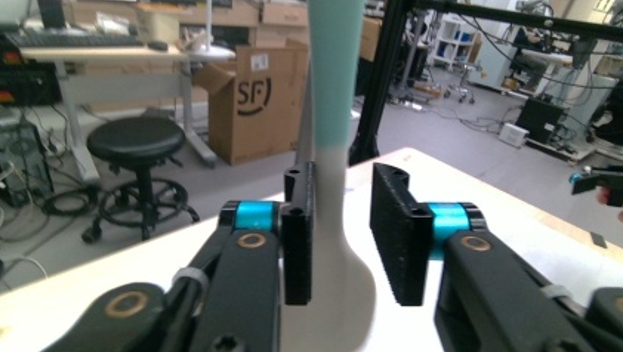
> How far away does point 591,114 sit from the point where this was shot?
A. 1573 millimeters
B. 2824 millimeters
B
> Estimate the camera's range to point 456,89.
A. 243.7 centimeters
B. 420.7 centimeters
B
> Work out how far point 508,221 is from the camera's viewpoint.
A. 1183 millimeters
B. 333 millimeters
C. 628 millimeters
C
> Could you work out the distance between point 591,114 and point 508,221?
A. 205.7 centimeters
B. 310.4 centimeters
B
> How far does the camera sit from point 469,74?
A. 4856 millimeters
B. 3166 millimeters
A
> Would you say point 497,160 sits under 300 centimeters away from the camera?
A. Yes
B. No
A
